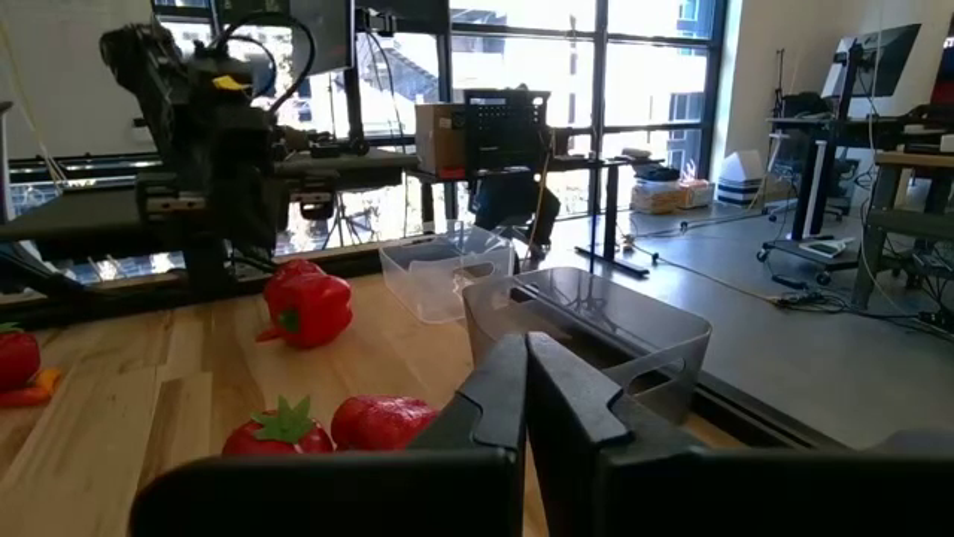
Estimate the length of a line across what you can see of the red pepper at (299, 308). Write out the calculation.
Physical size ≈ 8.5 cm
Endpoints: (272, 316), (349, 294)
Apparent size = √((349 - 272)² + (316 - 294)²) = 80 px
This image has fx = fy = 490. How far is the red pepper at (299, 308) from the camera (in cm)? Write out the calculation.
Depth = focal length · physical size / apparent size = 490 · 8.5 / 80 = 52.1 cm
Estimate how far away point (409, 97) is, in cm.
324.3
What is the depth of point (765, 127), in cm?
463.2
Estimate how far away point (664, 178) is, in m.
4.807
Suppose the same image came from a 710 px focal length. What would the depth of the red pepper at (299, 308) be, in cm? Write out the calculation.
Depth = focal length · physical size / apparent size = 710 · 8.5 / 80 = 75.4 cm
